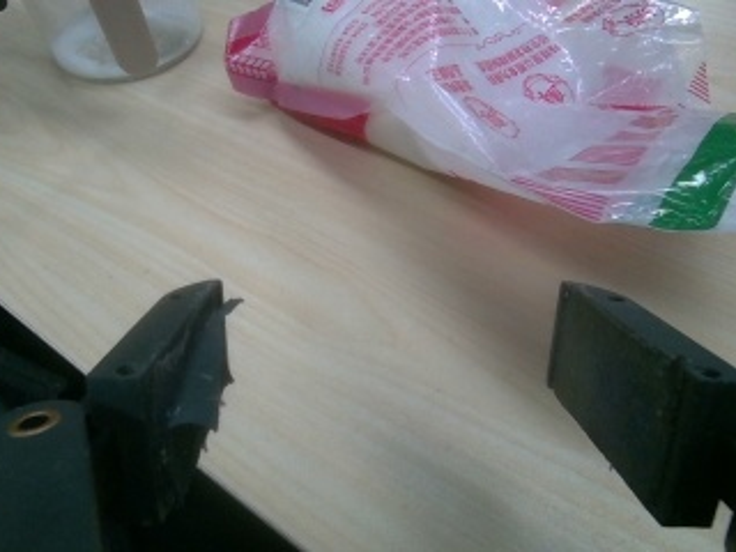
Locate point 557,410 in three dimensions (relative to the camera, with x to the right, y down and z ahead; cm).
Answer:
(5.5, 3.9, 14.7)

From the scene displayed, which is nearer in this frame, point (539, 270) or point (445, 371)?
point (445, 371)

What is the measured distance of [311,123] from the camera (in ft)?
0.741

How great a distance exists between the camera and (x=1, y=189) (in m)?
0.208

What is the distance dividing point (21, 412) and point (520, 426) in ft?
0.405

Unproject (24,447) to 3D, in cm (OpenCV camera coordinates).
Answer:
(-4.1, 2.0, 5.7)

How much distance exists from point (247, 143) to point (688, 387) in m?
0.194

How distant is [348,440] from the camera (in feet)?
0.470

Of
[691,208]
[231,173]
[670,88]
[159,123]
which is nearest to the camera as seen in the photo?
[691,208]

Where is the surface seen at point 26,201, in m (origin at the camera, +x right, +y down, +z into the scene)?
(-0.145, -0.032, 0.203)

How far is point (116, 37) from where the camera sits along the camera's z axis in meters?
0.231

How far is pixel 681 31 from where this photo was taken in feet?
0.574

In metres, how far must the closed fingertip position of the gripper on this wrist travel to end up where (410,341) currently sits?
0.052

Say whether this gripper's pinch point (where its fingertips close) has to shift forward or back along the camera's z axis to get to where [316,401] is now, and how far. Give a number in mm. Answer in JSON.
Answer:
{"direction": "forward", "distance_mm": 38}

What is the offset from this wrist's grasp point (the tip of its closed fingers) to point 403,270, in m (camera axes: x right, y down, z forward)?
(0.010, -0.008, 0.064)

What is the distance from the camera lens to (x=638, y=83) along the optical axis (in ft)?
0.571

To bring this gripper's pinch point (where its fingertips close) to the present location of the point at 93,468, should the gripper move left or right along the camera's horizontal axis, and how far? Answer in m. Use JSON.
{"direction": "left", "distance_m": 0.035}

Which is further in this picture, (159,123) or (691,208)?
(159,123)

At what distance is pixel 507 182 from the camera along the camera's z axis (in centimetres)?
14.4

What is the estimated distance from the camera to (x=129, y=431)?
0.063 metres

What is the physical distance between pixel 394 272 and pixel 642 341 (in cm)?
10.6

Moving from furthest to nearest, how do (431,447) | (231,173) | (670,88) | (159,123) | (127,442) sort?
1. (159,123)
2. (231,173)
3. (670,88)
4. (431,447)
5. (127,442)

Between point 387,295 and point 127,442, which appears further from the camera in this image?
point 387,295

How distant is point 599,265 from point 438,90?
81 mm

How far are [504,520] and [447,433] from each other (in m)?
0.026

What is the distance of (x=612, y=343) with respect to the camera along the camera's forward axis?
0.274 feet

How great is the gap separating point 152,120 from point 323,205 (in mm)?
102
